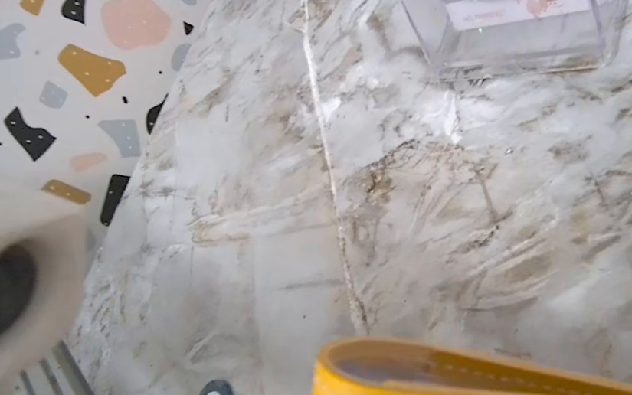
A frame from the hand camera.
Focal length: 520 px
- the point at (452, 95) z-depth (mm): 291
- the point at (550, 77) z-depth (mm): 243
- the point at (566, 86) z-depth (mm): 235
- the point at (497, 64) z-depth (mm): 268
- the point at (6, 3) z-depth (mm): 575
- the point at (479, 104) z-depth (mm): 273
